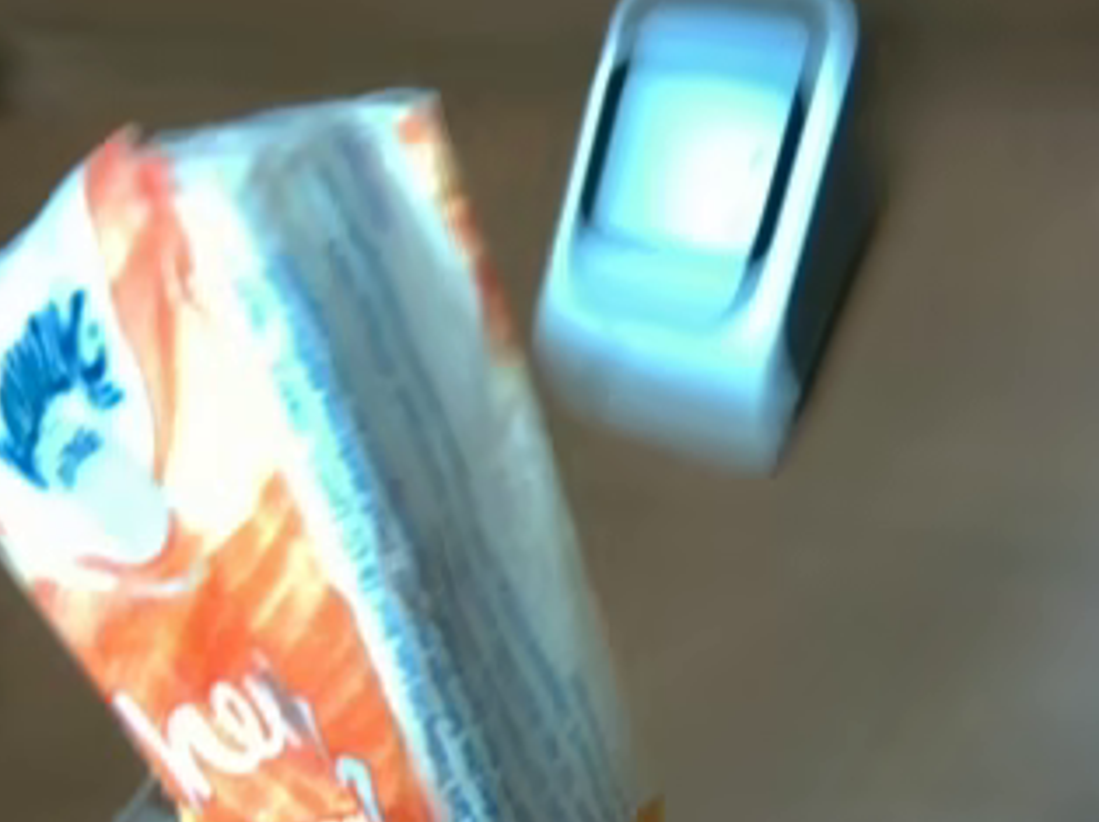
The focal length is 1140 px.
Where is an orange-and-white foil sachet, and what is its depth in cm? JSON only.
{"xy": [309, 536], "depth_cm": 8.0}
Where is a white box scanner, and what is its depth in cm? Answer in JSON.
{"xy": [719, 204], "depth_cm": 36.1}
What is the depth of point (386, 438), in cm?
8.1
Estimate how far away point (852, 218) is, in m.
0.391
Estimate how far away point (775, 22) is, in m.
0.349
